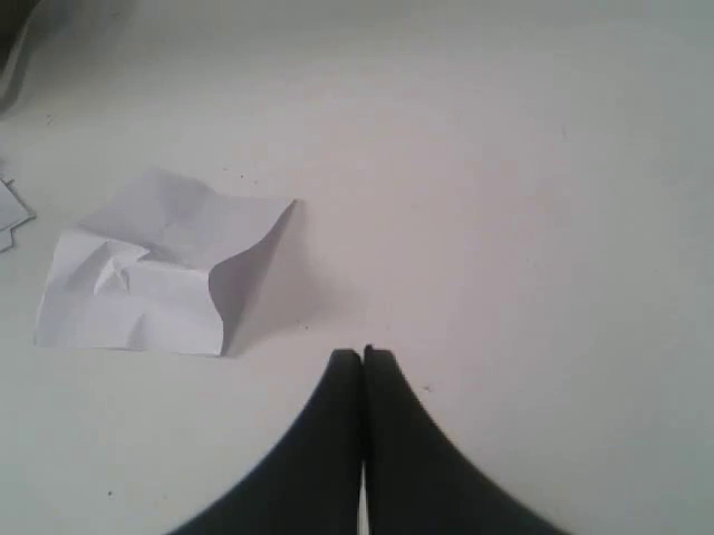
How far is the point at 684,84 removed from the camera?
409mm

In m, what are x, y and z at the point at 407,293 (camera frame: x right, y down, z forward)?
(0.028, 0.027, 0.292)

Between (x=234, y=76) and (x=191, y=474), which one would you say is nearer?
(x=191, y=474)

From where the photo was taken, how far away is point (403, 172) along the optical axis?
0.362 m

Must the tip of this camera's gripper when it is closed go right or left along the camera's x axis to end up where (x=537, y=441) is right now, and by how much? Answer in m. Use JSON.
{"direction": "right", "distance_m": 0.075}

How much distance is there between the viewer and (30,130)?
0.435m

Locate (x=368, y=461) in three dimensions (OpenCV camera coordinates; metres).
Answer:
(0.002, 0.036, 0.090)

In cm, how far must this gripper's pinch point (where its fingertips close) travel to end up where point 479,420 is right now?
14.1

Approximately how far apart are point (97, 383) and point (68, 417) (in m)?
0.019

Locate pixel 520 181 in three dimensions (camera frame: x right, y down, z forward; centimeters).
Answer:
(10.4, -3.9, 34.7)

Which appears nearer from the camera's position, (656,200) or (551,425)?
(551,425)

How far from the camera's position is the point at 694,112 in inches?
15.13

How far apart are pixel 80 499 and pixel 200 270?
0.363 feet

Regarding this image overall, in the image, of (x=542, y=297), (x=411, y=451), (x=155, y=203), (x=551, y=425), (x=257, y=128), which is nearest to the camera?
(x=411, y=451)

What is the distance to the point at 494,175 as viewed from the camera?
0.353 m

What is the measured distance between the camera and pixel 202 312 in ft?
0.916

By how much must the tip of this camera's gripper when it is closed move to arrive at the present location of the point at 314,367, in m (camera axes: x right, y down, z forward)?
(-0.022, 0.029, 0.147)

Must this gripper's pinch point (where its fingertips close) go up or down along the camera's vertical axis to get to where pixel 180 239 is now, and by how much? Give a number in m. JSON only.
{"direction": "up", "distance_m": 0.034}

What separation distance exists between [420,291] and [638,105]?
23.2 cm

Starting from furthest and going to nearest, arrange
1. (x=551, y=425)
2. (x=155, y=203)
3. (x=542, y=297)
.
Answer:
1. (x=155, y=203)
2. (x=542, y=297)
3. (x=551, y=425)

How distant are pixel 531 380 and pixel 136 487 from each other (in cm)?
17.9

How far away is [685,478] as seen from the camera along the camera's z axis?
0.718 feet

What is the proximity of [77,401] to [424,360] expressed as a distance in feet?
0.551

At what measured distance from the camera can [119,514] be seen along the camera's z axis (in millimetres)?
230

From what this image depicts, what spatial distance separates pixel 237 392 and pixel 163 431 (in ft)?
0.118

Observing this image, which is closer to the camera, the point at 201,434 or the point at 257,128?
the point at 201,434

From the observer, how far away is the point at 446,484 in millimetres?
69
